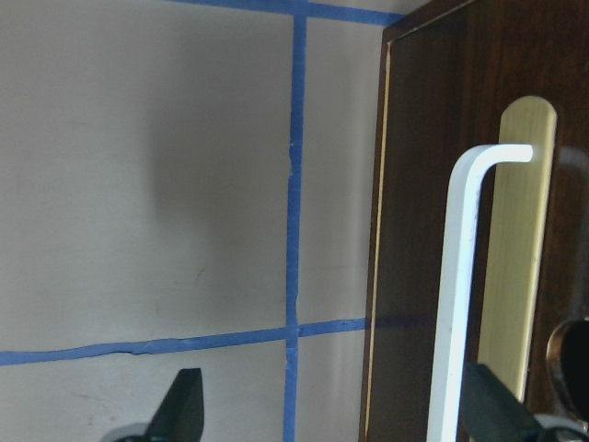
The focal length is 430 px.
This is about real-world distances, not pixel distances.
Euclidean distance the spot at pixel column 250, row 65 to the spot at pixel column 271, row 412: 26.8 cm.
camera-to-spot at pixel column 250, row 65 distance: 30.0 cm.
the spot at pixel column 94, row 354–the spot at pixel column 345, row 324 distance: 19.0 cm.
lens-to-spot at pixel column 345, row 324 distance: 35.1 cm.
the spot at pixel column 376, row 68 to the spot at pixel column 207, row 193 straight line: 15.9 cm.
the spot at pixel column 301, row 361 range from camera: 34.5 cm.
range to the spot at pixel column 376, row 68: 32.5 cm.
